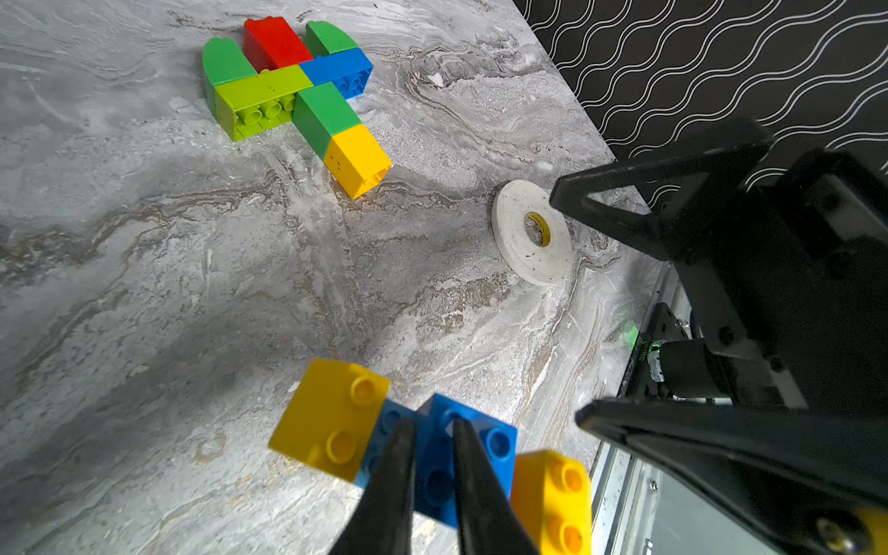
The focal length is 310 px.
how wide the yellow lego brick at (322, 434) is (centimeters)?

2.9 cm

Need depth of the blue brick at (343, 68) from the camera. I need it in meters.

0.257 m

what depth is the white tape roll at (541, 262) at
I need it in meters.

0.344 m

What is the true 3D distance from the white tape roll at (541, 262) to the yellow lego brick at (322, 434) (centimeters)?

29.3 cm

